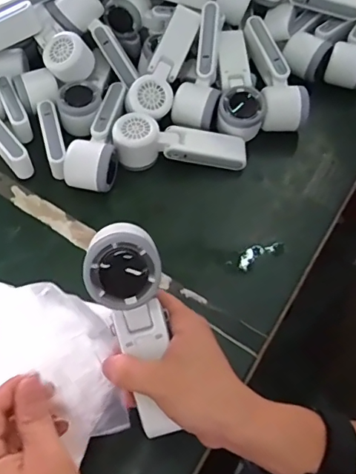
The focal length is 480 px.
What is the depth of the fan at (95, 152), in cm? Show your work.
Edge pixels: (112, 83), (101, 193)
Actual size ≈ 14.1 cm
Size in pixels = √((112 - 101)² + (193 - 83)²) = 111 px
Depth = focal length × actual size / size in pixels = 480 × 14.1 / 111 = 61.0 cm
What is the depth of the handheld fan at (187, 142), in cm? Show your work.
Edge pixels: (112, 142), (245, 142)
Actual size ≈ 16.6 cm
Size in pixels = 245 - 112 = 133 px
Depth = focal length × actual size / size in pixels = 480 × 16.6 / 133 = 59.9 cm
